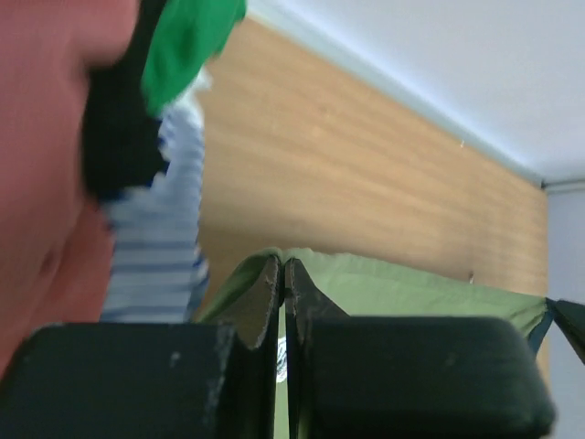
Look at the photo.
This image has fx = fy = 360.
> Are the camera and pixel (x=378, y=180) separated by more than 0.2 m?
Yes
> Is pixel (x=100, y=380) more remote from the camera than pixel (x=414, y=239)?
No
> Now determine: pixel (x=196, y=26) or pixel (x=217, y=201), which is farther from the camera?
Pixel (x=217, y=201)
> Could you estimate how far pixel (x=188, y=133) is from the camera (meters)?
0.185 m
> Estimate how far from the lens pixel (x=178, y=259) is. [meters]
0.163 m
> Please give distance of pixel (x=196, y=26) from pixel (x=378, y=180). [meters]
0.252 m
